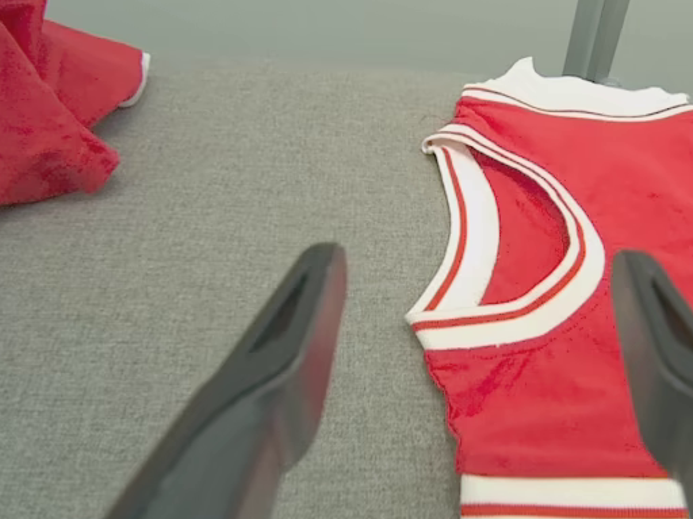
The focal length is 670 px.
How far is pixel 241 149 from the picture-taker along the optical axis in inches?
13.33

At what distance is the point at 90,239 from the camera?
0.282 metres

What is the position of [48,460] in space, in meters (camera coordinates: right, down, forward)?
(-0.087, 0.059, 0.210)

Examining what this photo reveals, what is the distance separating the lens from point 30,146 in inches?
10.95

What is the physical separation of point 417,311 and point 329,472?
0.217 ft

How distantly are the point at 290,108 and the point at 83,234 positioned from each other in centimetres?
14.3

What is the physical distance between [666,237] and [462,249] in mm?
96

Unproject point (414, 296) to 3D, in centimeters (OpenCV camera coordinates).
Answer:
(2.7, 1.5, 25.9)

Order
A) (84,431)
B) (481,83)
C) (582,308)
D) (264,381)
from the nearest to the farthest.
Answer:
(264,381) → (84,431) → (582,308) → (481,83)

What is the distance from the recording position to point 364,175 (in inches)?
12.72

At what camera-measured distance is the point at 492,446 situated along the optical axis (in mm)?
196

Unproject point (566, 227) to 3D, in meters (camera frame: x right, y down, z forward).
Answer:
(0.099, -0.014, 0.287)

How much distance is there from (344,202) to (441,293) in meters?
0.075

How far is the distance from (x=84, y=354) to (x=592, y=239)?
0.200 metres

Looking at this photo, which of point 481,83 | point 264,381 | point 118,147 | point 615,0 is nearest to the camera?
point 264,381

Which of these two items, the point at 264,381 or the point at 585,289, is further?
the point at 585,289

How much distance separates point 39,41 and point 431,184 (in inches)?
7.21

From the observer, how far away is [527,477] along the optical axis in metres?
0.193

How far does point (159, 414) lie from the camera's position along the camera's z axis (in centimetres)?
22.0

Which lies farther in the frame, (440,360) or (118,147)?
(118,147)

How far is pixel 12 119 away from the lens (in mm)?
275

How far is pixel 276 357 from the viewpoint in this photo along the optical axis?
83mm
